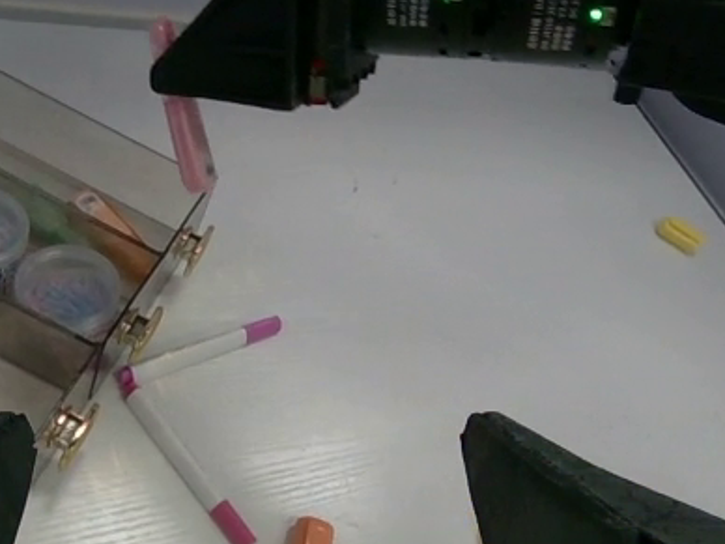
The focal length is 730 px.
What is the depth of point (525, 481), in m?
0.12
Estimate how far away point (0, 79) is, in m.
0.49
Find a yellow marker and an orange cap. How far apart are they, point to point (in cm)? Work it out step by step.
Yellow marker: pixel (673, 232), depth ~ 73.7 cm
Orange cap: pixel (312, 537), depth ~ 42.7 cm
Difference in the image plane ~ 44.6 cm
Depth difference = 73.7 - 42.7 = 31.0 cm
Distance = sqrt(difference in the image plane**2 + depth difference**2) = sqrt(44.6**2 + 31.0**2) = 54.3 cm
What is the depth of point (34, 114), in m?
0.50
